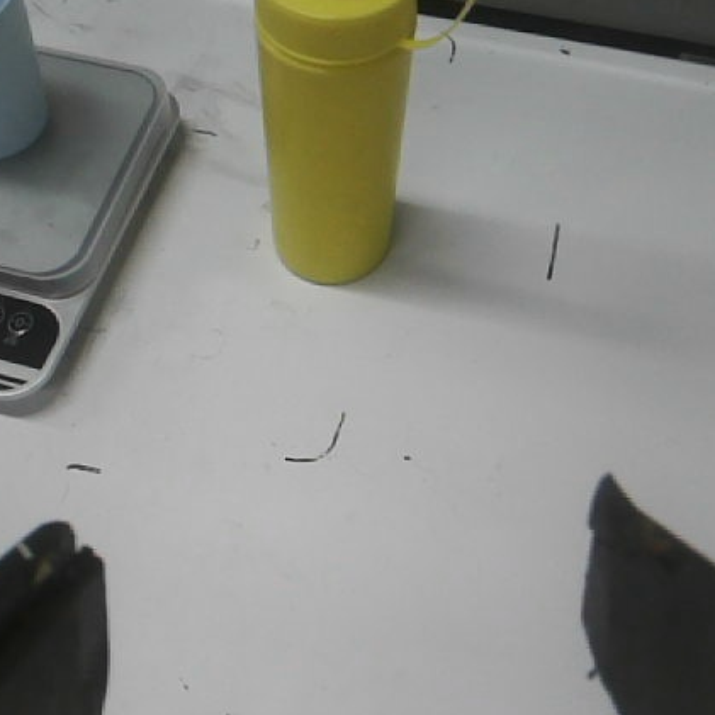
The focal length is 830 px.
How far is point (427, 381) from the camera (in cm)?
40.9
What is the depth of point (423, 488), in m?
0.381
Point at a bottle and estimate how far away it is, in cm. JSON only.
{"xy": [333, 17], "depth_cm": 29.3}
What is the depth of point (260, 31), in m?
0.315
